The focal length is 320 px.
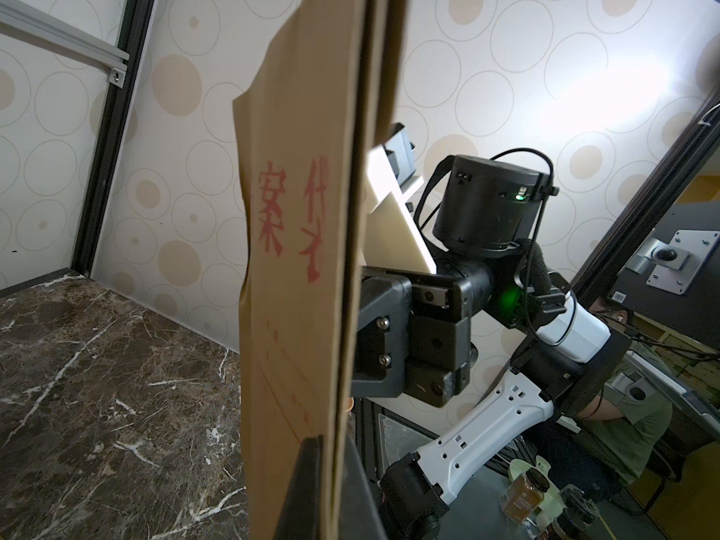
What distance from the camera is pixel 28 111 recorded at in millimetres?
458

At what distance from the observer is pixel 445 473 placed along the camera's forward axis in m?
0.461

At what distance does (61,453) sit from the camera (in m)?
0.360

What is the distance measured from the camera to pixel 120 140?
2.067 feet

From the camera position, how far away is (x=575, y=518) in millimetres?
648

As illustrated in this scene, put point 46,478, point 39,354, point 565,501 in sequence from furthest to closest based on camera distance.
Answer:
1. point 565,501
2. point 39,354
3. point 46,478

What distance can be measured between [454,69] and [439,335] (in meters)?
0.593

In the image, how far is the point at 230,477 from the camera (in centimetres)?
45.3

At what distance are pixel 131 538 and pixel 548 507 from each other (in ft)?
2.505

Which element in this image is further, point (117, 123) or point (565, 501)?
point (565, 501)

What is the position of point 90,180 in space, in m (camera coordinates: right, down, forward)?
(-0.587, -0.183, 0.628)

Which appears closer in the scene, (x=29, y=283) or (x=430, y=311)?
(x=430, y=311)

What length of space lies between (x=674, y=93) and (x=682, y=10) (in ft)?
0.393

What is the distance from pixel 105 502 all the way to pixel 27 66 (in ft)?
1.961

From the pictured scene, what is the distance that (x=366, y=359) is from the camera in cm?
19.2

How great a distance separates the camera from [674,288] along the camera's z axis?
66.2 centimetres

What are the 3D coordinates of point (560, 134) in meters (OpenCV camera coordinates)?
(0.373, -0.239, 0.648)

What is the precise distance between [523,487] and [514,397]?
0.345 m

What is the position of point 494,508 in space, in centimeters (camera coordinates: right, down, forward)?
(28.1, 47.6, 70.4)

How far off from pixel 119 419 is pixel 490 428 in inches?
21.44

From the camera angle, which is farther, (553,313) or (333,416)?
(553,313)

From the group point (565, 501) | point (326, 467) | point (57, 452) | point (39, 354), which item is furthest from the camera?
point (565, 501)

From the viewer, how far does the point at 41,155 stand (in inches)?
19.97
